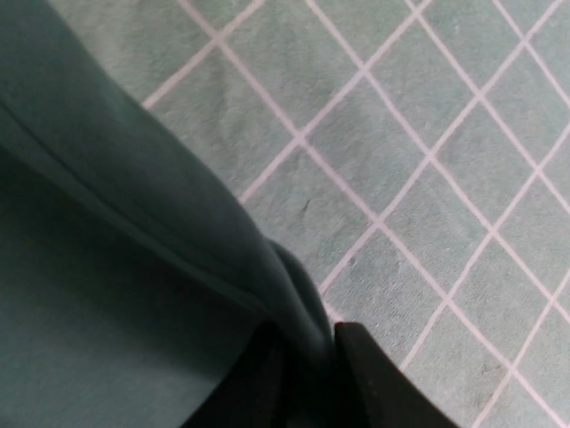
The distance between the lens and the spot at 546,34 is 0.274 meters.
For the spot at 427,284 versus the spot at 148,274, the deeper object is the spot at 427,284.
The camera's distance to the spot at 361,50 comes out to 0.232 meters.
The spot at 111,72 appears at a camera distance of 0.192 meters.
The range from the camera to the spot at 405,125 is 0.239 meters.
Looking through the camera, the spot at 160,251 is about 0.187 meters away.
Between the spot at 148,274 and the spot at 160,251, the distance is 0.009 meters.
